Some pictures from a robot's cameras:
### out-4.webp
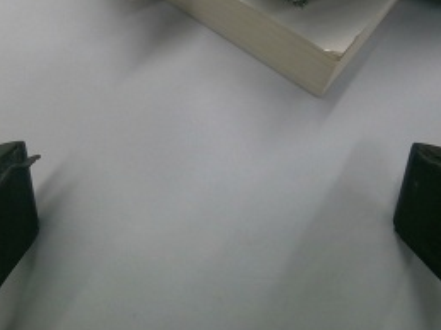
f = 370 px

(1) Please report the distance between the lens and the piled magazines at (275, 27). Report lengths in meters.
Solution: 0.101
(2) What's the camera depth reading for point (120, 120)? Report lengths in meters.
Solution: 0.104
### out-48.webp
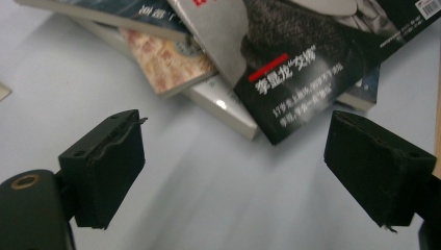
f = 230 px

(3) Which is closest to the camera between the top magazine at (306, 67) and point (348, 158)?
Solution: point (348, 158)
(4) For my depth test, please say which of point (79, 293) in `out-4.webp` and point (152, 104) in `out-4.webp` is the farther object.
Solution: point (152, 104) in `out-4.webp`
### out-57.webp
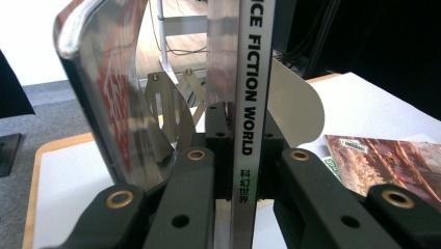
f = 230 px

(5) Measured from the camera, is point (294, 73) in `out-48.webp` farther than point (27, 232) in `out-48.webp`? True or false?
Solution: true
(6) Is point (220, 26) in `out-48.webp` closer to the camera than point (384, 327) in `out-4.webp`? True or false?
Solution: false
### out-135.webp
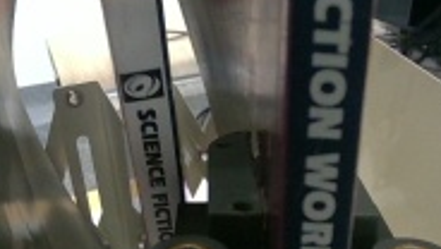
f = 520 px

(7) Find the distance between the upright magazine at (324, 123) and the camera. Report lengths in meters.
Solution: 0.055
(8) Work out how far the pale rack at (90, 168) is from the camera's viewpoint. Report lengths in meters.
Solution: 0.306
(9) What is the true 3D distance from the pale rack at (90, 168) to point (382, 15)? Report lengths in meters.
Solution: 1.934
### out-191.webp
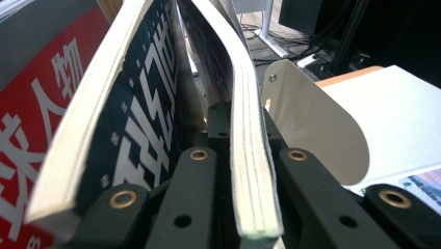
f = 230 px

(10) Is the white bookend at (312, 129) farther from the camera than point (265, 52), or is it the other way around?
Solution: point (265, 52)
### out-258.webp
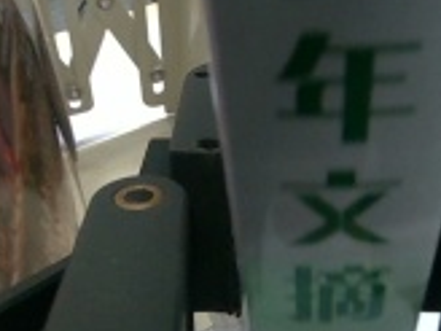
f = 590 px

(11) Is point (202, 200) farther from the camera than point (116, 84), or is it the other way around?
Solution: point (116, 84)
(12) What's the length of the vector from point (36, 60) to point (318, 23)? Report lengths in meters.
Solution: 0.266
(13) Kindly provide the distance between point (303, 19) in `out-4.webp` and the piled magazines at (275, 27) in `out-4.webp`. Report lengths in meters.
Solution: 0.008
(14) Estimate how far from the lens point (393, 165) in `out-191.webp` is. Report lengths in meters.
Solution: 0.345
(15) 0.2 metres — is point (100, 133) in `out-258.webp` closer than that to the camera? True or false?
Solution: false
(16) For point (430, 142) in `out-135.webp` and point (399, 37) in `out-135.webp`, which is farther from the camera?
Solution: point (399, 37) in `out-135.webp`
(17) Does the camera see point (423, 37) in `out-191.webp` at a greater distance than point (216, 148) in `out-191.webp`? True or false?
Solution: true
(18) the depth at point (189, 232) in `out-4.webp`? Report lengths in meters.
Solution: 0.094
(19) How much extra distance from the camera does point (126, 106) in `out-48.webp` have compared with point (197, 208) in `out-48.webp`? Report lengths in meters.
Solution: 0.026
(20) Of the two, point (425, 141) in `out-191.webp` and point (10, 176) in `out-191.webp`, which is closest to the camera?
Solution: point (10, 176) in `out-191.webp`
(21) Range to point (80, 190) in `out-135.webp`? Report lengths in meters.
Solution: 0.298
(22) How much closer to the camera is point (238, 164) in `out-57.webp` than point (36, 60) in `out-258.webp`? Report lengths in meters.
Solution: 0.217
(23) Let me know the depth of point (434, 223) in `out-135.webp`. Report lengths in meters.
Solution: 0.252
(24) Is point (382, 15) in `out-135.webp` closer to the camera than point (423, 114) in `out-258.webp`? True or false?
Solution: false
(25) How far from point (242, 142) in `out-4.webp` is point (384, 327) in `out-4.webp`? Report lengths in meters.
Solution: 0.057
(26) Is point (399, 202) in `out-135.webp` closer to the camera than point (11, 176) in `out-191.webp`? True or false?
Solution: false
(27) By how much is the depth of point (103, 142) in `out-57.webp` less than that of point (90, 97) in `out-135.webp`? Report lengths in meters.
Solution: 0.200
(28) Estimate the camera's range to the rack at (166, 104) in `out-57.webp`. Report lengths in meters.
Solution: 0.315
